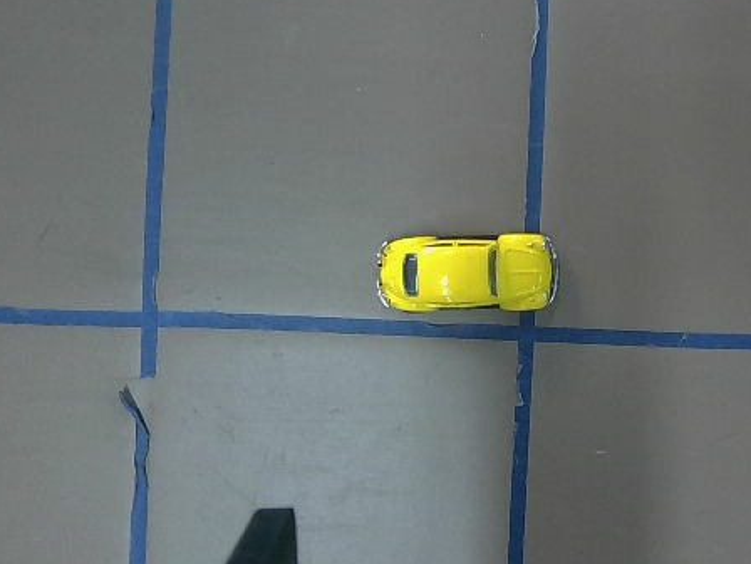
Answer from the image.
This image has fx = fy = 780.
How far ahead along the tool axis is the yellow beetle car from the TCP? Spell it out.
Thirty-one centimetres.

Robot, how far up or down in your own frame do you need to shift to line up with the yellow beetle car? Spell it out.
One centimetre up.

